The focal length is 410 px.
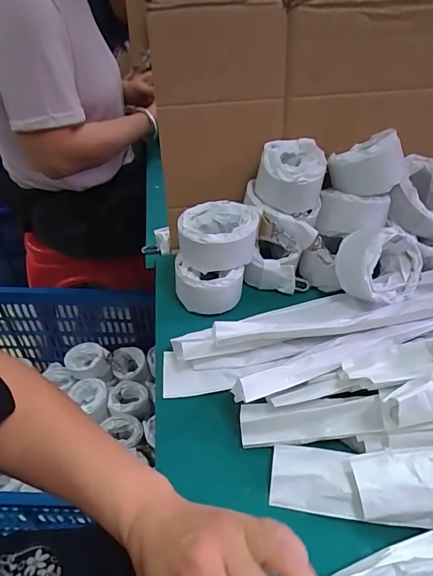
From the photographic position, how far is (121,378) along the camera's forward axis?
107.1cm

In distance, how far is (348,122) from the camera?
1.941 ft

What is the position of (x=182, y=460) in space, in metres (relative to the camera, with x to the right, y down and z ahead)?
(-0.034, 0.170, 0.406)

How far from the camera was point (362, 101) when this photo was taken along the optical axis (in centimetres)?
56.8

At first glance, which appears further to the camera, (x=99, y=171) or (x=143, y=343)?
(x=143, y=343)

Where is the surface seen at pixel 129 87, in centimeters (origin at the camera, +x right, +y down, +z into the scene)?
(-21.1, -48.5, 99.3)

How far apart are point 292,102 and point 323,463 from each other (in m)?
0.421

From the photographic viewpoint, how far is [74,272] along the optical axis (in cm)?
105.7

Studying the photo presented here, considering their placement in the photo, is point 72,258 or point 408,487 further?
point 72,258

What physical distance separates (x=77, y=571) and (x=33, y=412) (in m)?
0.284

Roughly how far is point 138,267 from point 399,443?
77.1 cm

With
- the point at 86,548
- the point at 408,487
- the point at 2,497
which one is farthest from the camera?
the point at 2,497

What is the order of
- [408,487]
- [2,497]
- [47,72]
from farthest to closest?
[47,72] > [2,497] > [408,487]

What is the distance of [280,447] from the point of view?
15.55 inches

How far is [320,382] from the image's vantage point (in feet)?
1.337

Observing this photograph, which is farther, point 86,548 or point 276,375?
point 86,548

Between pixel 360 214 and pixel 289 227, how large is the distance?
0.097 metres

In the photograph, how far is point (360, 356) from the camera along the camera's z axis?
411 millimetres

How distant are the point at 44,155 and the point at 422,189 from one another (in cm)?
60.7

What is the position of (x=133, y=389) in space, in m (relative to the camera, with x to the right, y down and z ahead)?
(-0.212, 0.261, 1.053)

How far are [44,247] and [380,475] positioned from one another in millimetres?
916

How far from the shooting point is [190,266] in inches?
20.09

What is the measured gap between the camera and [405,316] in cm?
45.5
